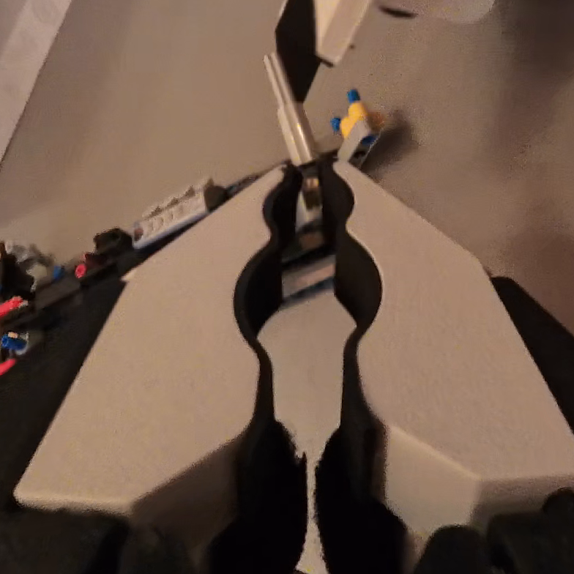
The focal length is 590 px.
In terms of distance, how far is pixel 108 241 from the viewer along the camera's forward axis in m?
0.217

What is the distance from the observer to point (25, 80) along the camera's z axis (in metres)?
0.383

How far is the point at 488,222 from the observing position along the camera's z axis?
0.638 feet

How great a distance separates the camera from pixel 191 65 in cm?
31.1

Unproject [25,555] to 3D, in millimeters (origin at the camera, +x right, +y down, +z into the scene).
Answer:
(-26, 26, 64)

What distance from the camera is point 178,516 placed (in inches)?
2.74

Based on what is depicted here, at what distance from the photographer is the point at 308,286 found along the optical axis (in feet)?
0.718

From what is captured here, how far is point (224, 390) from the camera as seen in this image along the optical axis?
0.079 metres

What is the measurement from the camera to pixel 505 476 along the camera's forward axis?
6.8 centimetres

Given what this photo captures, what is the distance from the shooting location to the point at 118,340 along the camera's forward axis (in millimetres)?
86
